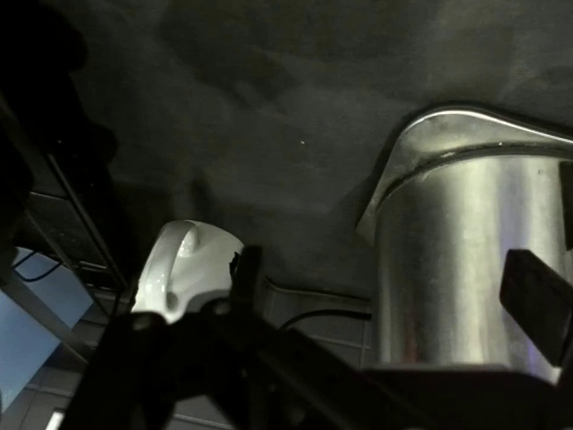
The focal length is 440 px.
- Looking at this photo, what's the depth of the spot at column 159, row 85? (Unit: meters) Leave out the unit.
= 0.268
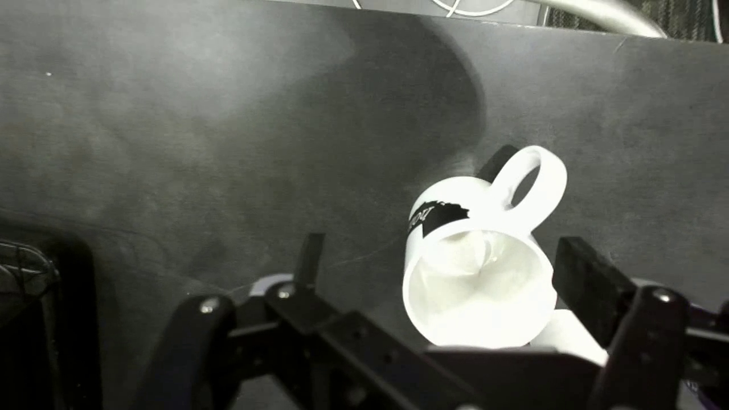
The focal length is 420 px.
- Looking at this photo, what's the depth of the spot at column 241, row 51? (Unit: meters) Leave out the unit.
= 0.321
